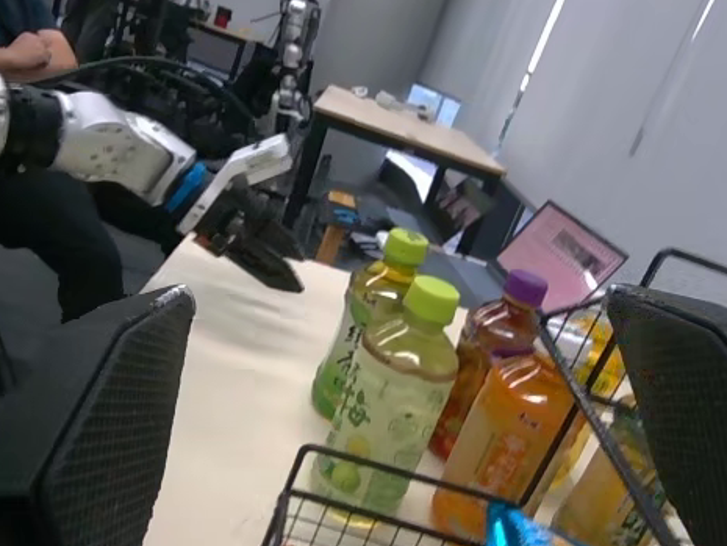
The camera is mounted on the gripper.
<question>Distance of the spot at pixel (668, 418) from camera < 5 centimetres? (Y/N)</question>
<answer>N.</answer>
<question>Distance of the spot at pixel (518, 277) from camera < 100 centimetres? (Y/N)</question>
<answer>Y.</answer>
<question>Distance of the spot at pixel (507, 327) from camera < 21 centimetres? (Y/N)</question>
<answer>N.</answer>
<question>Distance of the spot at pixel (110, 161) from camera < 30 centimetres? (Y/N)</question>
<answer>N.</answer>
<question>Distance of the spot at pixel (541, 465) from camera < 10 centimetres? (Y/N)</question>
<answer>N.</answer>
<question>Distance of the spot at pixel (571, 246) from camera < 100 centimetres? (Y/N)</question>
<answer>N.</answer>
